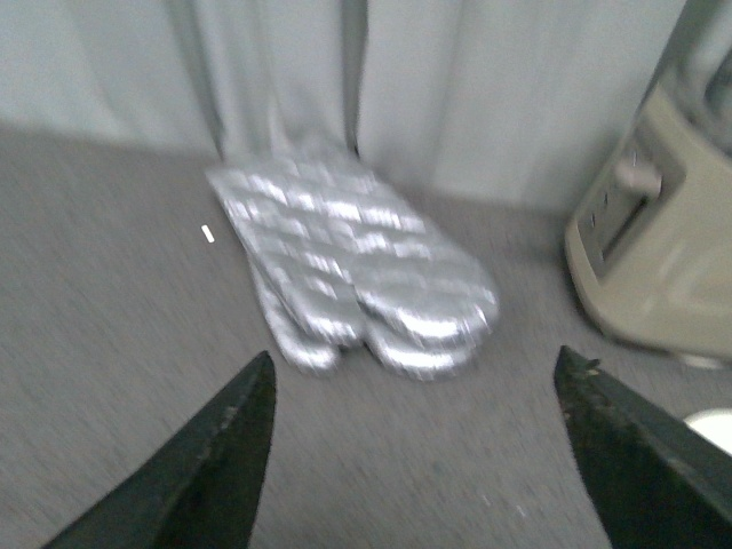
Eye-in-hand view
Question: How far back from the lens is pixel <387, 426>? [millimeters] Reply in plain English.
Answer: The photo places pixel <387, 426> at a depth of 318 millimetres.

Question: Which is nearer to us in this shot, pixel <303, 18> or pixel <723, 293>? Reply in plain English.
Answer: In the comparison between pixel <303, 18> and pixel <723, 293>, the closer to the camera is pixel <723, 293>.

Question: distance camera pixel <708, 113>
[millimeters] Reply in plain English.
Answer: Along the camera's viewing axis, pixel <708, 113> is 326 millimetres out.

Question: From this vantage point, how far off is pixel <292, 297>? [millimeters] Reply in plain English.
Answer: The estimated depth of pixel <292, 297> from the camera is 325 millimetres.

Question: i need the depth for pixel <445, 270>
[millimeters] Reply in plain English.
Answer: The camera is separated from pixel <445, 270> by 371 millimetres.

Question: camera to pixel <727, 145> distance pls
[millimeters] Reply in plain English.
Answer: Looking through the camera, pixel <727, 145> is about 289 millimetres away.

